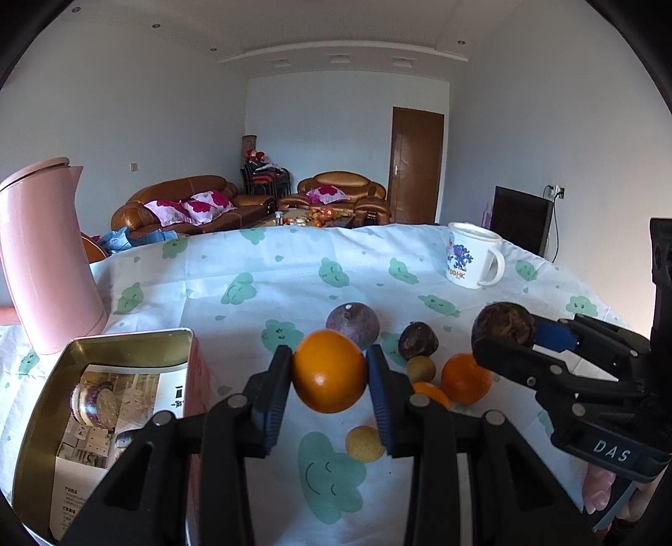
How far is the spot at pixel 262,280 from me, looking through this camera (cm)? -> 37.1 cm
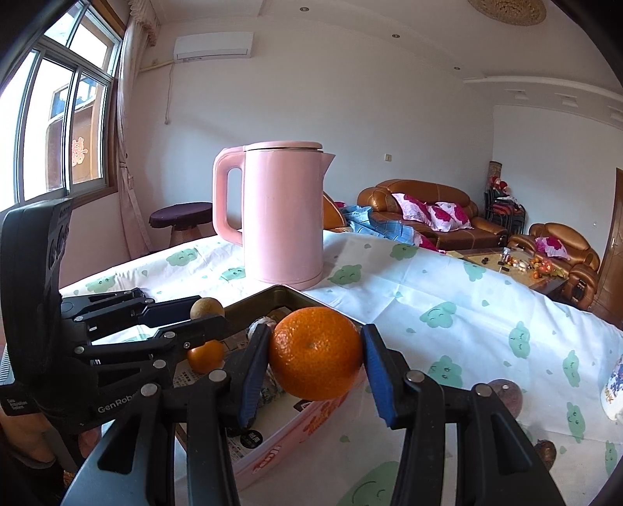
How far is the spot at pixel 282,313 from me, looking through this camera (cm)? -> 31.2 cm
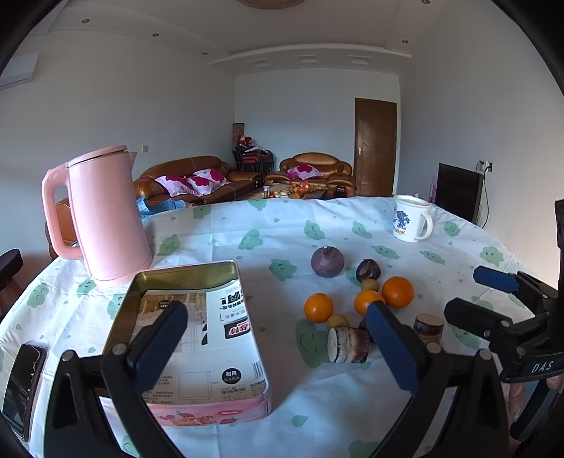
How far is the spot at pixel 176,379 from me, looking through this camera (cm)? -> 16.4 cm
